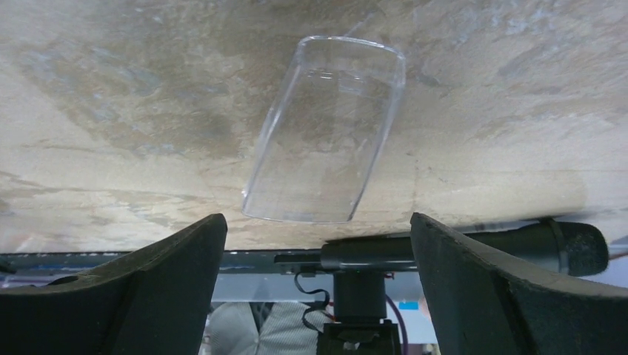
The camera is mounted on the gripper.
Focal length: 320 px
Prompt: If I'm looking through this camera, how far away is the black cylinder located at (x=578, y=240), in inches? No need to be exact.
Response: Roughly 10 in

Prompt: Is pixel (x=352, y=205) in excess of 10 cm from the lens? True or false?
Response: True

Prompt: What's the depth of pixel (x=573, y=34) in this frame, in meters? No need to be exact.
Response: Roughly 0.10 m

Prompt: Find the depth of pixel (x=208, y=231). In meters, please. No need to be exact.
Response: Roughly 0.12 m

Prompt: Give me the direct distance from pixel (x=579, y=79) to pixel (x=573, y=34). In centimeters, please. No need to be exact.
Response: Roughly 3 cm

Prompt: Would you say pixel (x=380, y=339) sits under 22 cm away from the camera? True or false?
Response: False

